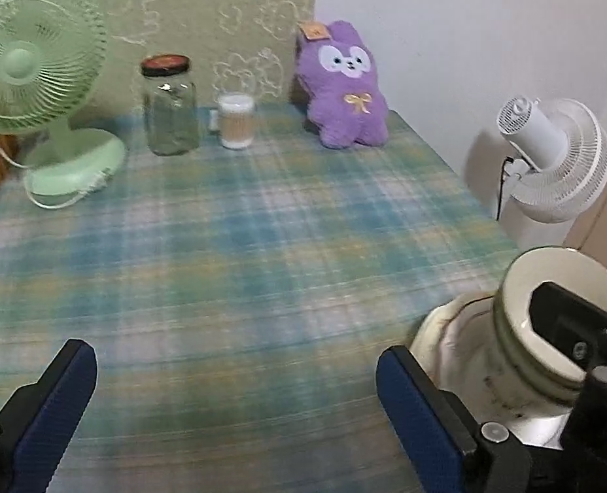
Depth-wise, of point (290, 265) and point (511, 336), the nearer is point (511, 336).
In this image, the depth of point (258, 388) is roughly 31.8 cm.
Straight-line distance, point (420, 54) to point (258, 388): 69.1 cm.
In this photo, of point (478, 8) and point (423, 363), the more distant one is point (478, 8).
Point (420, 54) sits 71.4 cm from the camera.
